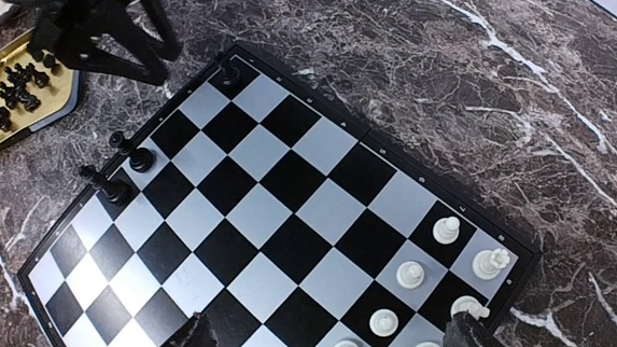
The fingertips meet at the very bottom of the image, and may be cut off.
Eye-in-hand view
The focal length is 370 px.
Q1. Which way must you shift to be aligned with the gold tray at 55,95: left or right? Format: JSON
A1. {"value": "left"}

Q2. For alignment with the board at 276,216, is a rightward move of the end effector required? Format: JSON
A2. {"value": false}

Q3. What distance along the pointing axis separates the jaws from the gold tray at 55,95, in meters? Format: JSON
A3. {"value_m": 0.247}

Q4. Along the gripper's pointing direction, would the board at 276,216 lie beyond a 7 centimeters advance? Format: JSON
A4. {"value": true}

